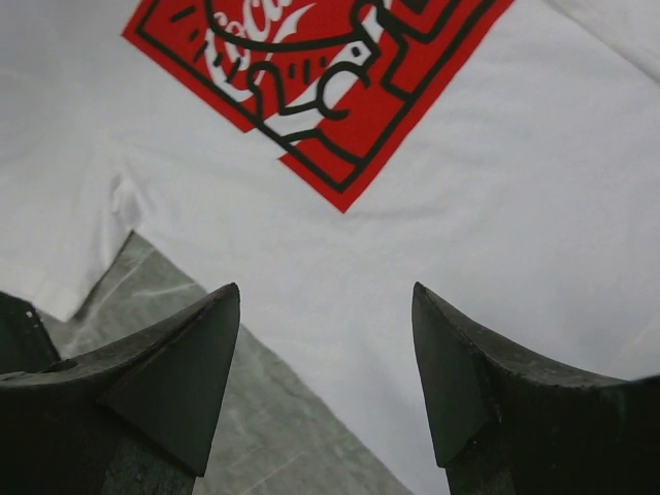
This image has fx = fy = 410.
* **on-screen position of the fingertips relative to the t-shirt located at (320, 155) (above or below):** below
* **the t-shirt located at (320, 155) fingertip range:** 7 inches
